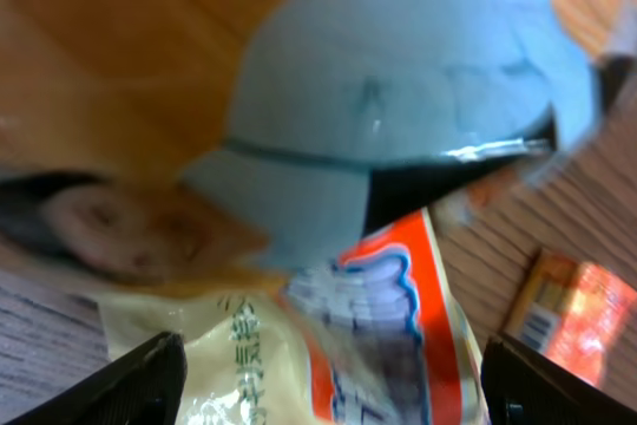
Operator: How far ahead, along the approach direction, is the packet at (x=575, y=306) from the gripper fingers in cm? Just the number.
Robot: 5.9
Operator: Tell me which way, left or right, the TCP should go for the packet at (x=575, y=306).
Robot: right
